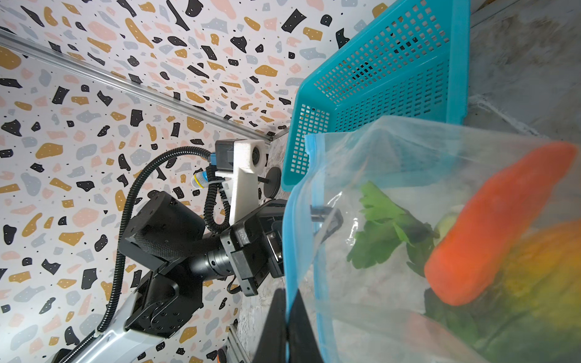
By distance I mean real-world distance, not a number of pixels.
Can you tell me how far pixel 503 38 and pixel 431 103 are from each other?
3.85 inches

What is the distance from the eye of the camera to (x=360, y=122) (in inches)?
17.85

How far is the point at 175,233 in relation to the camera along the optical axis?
21.8 cm

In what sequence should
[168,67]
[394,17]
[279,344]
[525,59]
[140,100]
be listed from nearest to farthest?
1. [279,344]
2. [525,59]
3. [394,17]
4. [168,67]
5. [140,100]

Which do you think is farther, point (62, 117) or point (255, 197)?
point (62, 117)

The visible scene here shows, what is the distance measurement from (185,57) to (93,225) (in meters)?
0.567

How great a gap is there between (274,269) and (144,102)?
0.799 m

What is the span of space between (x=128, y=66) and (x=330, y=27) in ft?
1.980

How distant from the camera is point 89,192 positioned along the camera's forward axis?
2.129 feet

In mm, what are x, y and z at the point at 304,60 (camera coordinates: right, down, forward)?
(32, -268, 491)

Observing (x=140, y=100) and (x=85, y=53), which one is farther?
(x=140, y=100)

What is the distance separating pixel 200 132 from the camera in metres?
0.817

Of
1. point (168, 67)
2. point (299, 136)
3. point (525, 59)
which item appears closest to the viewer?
point (525, 59)

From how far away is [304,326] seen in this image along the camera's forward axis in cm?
7.0

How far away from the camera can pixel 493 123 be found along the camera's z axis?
0.857ft

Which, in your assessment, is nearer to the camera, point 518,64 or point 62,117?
point 518,64

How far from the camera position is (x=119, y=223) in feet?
2.234

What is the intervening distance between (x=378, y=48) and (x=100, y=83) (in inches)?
33.00

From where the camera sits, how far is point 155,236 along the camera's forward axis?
0.205 meters

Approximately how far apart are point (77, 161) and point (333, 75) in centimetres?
79.8

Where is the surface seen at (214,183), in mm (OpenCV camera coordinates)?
(-85, 2, 232)

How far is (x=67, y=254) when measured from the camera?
2.017 ft

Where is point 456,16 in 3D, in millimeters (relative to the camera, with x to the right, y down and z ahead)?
(177, -165, 223)
